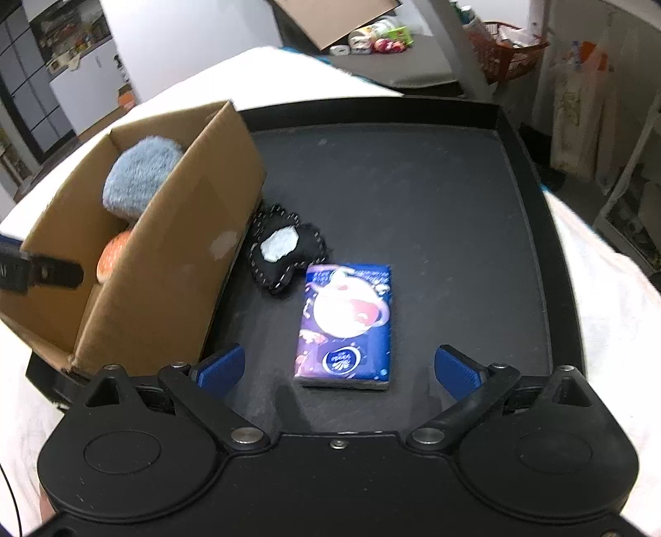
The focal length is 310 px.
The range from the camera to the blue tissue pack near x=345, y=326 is 0.168 m.
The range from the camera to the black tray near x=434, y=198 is 0.238 m.
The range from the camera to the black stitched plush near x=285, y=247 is 0.208 m.
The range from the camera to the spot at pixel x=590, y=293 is 0.167 m.
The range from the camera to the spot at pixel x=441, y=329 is 0.181 m.
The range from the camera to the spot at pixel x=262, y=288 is 0.213 m.
